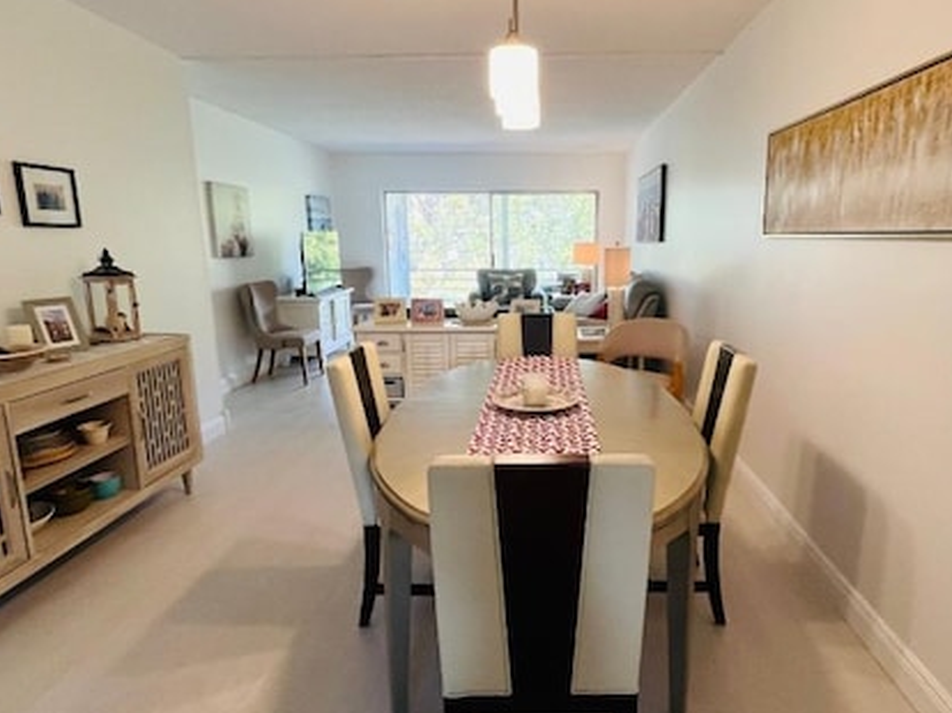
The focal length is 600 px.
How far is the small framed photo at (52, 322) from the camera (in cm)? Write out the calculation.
Edge pixels: (21, 303), (82, 341)
Real size ≈ 31.5 cm
Size in the image = √((82 - 21)² + (341 - 303)²) = 72 px
Distance = focal length · real size / size in the image = 600 · 31.5 / 72 = 262.5 cm
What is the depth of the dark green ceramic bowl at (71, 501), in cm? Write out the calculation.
Edge pixels: (48, 502), (91, 484)
Real size ≈ 19.1 cm
Size in the image = √((91 - 48)² + (502 - 484)²) = 47 px
Distance = focal length · real size / size in the image = 600 · 19.1 / 47 = 243.8 cm
